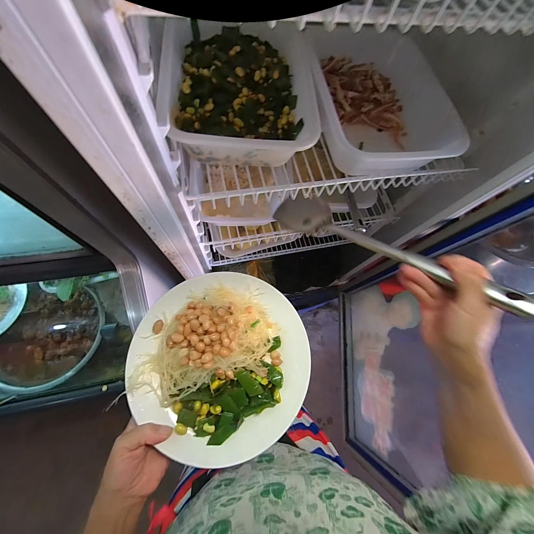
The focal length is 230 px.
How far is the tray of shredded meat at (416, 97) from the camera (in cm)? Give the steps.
Endpoints: (322, 135), (469, 135)
Physical span ≈ 25.5 cm
Span in the image = 469 − 322 = 147 px
Distance from the camera = focal length × physical span / span in the image = 230 × 25.5 / 147 = 39.9 cm
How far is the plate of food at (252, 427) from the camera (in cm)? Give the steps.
Endpoints: (219, 271), (219, 468)
Physical span ≈ 27.3 cm
Span in the image = 468 − 271 = 197 px
Distance from the camera = focal length × physical span / span in the image = 230 × 27.3 / 197 = 31.9 cm
